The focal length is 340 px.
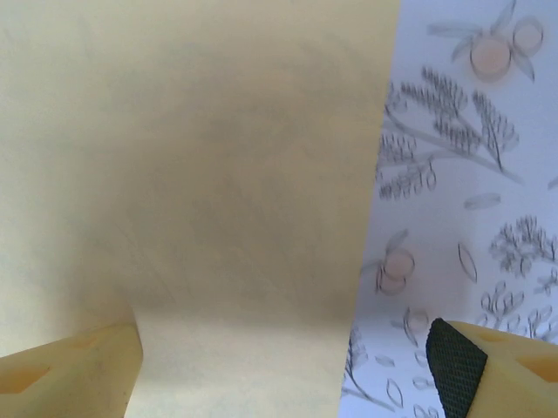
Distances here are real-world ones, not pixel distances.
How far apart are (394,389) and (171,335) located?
0.072m

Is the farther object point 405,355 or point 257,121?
point 405,355

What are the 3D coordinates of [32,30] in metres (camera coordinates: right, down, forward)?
(-0.054, -0.039, 0.073)

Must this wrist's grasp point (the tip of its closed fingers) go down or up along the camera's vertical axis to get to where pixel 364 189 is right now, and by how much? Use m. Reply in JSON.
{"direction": "up", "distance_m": 0.041}

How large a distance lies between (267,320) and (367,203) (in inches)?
1.69

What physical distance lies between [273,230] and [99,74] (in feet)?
0.181

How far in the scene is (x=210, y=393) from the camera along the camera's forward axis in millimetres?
99

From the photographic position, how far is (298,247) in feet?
0.303

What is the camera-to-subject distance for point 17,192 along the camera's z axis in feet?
0.263

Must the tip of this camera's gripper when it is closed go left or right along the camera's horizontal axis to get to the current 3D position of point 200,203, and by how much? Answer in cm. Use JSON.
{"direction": "left", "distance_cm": 2.2}

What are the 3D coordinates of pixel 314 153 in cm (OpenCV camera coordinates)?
(0.8, -1.4, 8.7)

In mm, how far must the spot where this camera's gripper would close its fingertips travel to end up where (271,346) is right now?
8

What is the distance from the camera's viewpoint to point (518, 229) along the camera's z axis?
0.328 feet

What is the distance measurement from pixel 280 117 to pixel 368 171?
2.7 cm

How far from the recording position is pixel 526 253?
0.102m

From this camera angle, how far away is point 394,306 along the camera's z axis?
0.101 metres

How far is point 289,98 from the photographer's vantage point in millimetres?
83

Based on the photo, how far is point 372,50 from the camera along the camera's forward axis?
0.083 m

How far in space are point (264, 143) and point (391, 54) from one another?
38 millimetres

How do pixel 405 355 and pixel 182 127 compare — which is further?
pixel 405 355

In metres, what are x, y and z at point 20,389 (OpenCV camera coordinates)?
(-0.053, 0.037, 0.069)

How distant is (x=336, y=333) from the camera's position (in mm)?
100

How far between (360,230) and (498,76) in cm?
5.4

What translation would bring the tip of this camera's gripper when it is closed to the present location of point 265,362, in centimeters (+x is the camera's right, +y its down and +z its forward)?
(-0.6, 0.9, 0.6)
